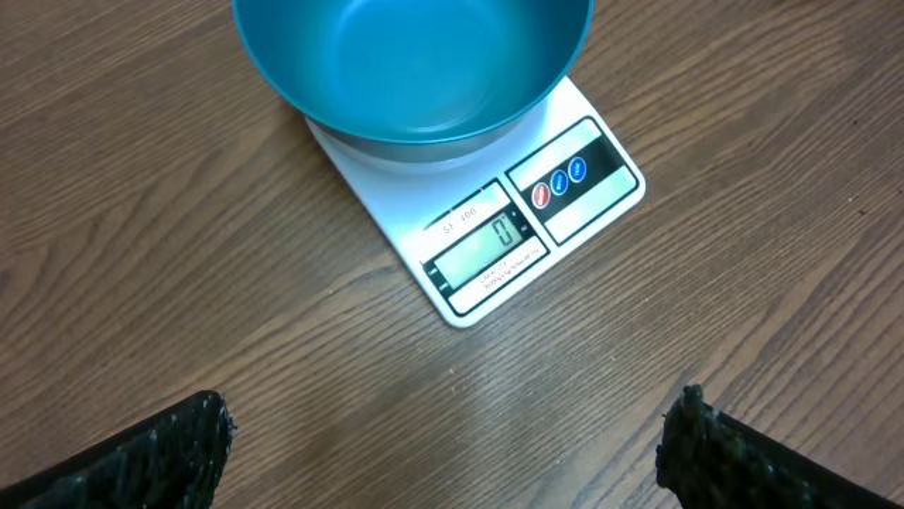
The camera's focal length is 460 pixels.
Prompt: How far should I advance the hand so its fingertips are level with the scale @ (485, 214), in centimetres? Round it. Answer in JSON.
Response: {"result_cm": 19}

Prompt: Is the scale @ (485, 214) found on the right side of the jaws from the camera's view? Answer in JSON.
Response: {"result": true}

